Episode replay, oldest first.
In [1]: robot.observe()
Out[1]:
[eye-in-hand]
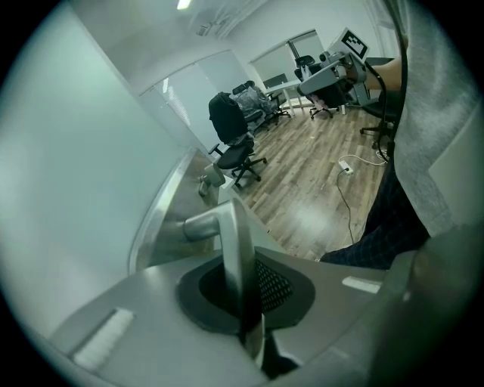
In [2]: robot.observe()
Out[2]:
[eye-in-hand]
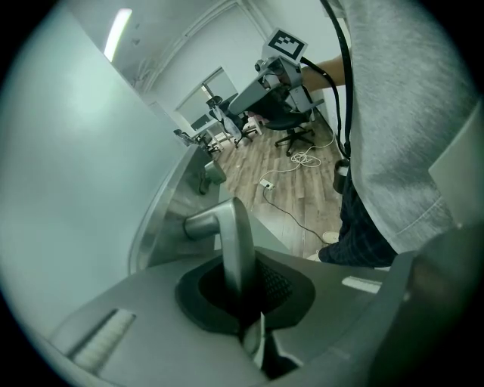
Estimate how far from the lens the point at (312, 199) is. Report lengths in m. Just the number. 1.01
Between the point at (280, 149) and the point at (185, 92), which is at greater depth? point at (185, 92)
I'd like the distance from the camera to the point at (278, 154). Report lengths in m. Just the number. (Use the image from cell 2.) 1.66
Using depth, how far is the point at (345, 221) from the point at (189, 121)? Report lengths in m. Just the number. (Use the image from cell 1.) 3.07
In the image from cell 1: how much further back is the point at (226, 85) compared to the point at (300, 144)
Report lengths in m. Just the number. 0.68
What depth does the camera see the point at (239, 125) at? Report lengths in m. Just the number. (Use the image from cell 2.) 2.09
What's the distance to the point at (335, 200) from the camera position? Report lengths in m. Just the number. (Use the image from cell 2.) 0.88
